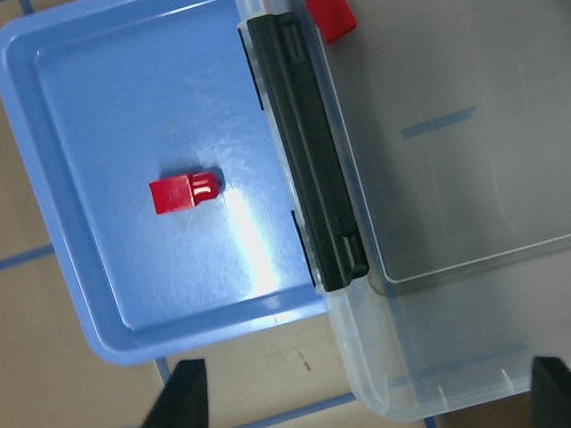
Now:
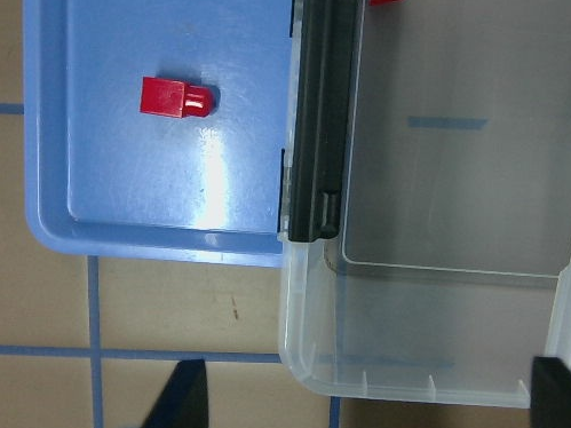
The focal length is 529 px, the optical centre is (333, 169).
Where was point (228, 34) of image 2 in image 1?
[210, 116]
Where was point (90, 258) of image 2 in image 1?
[158, 360]
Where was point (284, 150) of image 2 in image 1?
[293, 211]
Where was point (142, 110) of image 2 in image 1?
[158, 212]
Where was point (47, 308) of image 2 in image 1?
[136, 419]
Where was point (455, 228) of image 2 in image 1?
[481, 216]
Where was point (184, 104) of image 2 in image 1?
[193, 194]
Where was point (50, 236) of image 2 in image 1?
[116, 353]
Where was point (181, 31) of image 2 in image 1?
[168, 128]
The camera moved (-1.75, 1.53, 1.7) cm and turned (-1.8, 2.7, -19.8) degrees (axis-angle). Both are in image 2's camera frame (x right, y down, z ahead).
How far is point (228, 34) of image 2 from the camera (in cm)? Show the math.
Match in image 1: (210, 116)
Lens distortion: small
With the camera's turn undone = (210, 116) rotated by (1.8, -2.7, 19.8) degrees = (212, 55)
Disparity in y = 55 - 34 = 21 px
Pixels from centre = 55 - 169 = -114 px
Depth = (focal length × move down - pixels from centre × move ahead) / disparity = (529 × 1.53 - (-114) × 1.7) / 21 = (809.37 - (-193.8)) / 21 = 1003.17 / 21 = 47.8 cm
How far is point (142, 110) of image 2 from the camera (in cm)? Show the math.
Match in image 1: (158, 212)
Lens distortion: small
With the camera's turn undone = (158, 212) rotated by (1.8, -2.7, 19.8) degrees = (129, 129)
Disparity in y = 129 - 110 = 19 px
Pixels from centre = 129 - 169 = -40 px
Depth = (focal length × move down - pixels from centre × move ahead) / disparity = (529 × 1.53 - (-40) × 1.7) / 19 = (809.37 - (-68)) / 19 = 877.37 / 19 = 46.2 cm
